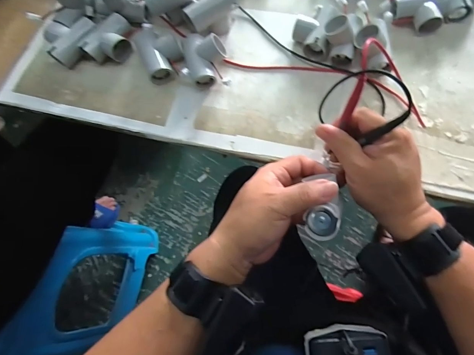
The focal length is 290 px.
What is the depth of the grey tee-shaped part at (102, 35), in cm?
42.7
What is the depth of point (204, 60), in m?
0.388
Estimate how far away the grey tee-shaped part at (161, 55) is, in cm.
41.6
